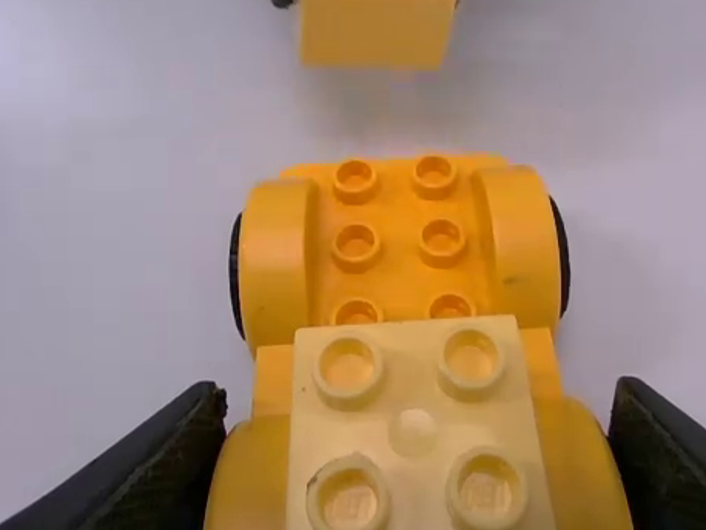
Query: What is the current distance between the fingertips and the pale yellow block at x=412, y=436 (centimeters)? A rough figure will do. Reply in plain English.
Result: The Euclidean distance from the gripper fingertips to the pale yellow block at x=412, y=436 is 2 centimeters.
